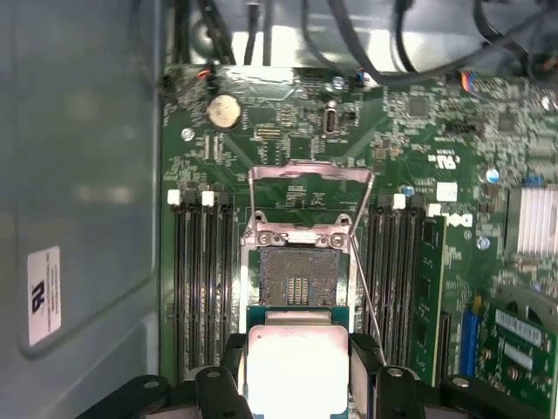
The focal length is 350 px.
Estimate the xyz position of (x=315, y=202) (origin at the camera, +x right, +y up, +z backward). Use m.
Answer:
(0.024, 0.008, -0.225)

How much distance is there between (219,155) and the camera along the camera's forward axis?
0.729 feet

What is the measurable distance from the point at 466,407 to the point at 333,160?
15.5cm

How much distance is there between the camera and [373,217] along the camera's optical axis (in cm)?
22.2

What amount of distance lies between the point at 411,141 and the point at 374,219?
56 millimetres

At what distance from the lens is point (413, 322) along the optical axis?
0.740 ft

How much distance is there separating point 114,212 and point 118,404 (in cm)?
9.7

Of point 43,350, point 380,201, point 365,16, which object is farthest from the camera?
point 365,16

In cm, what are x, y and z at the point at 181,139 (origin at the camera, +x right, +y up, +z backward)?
(-6.1, 4.8, -22.1)

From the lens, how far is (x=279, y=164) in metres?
0.217

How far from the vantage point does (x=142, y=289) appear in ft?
0.673

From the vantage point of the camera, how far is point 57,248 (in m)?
0.122

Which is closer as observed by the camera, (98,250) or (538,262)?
(98,250)

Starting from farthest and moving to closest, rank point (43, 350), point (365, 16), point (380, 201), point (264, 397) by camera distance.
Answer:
point (365, 16) → point (380, 201) → point (264, 397) → point (43, 350)

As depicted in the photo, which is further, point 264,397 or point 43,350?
point 264,397

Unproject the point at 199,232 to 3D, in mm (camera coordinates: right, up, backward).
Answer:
(-50, -12, -223)

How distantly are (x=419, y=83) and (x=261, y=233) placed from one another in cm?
13.9

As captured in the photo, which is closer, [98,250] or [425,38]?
[98,250]

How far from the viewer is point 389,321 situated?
0.749ft

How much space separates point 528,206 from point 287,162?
155 mm

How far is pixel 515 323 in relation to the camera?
0.185 m

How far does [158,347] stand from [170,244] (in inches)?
2.80

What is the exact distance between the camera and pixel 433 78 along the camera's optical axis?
0.720 feet
